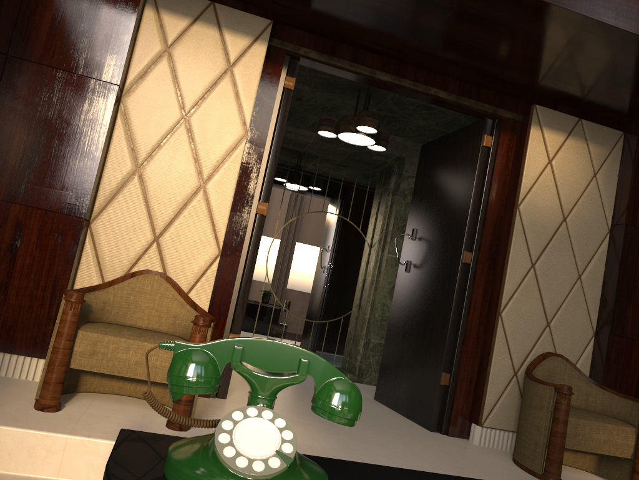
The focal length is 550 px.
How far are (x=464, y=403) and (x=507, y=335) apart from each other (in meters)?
0.44

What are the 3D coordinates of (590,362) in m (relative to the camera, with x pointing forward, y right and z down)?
(3.04, 1.49, 0.67)

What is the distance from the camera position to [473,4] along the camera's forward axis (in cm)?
236

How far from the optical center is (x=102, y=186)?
2.49 m

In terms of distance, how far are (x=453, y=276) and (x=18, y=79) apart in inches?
92.4

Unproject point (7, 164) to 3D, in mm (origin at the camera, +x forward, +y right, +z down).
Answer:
(2321, -1310, -318)

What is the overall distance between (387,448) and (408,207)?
249cm

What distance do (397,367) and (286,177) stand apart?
6.35ft

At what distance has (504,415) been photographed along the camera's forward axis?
9.51 ft

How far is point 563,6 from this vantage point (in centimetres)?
225

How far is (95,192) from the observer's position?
97.8 inches

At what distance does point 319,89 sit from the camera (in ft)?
12.8

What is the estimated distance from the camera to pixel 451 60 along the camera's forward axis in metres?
2.89

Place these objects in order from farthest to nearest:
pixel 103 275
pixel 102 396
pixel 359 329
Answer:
1. pixel 359 329
2. pixel 103 275
3. pixel 102 396

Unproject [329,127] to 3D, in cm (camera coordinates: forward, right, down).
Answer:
(372, 7, -75)

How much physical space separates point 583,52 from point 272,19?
1.49 m

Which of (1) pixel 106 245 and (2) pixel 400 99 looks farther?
(2) pixel 400 99

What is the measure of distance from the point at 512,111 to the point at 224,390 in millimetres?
2204

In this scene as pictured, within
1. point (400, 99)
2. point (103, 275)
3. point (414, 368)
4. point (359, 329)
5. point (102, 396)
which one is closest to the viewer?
point (102, 396)

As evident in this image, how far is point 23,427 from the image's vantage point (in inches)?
67.4

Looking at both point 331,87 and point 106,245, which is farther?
point 331,87

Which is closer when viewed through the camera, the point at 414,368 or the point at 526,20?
the point at 526,20

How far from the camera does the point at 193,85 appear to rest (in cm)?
262
